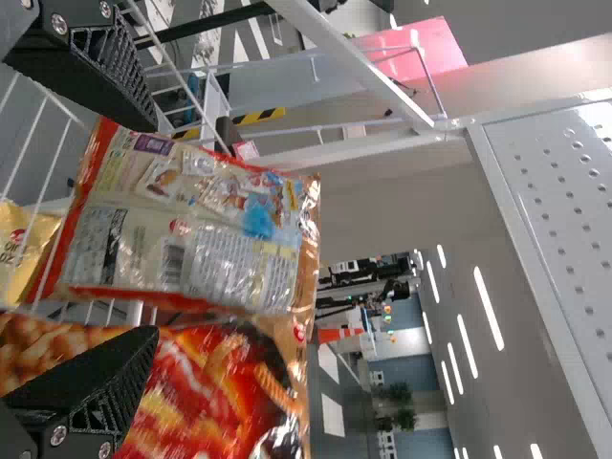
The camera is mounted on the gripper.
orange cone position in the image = (340, 335)
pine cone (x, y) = not in view
